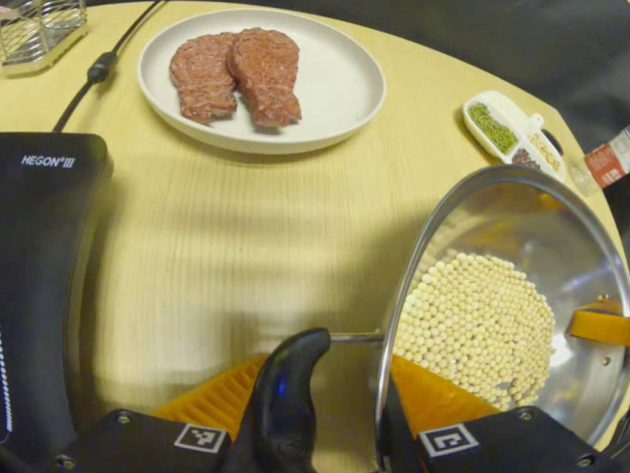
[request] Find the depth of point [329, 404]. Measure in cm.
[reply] ~15.4 centimetres
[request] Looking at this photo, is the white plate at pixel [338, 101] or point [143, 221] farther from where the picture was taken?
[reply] the white plate at pixel [338, 101]
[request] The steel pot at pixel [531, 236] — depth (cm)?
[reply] ~21.0 centimetres
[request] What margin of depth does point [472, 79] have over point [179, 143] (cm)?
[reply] ~17.1 centimetres
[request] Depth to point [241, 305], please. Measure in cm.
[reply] ~16.6 centimetres
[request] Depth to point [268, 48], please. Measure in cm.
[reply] ~22.6 centimetres
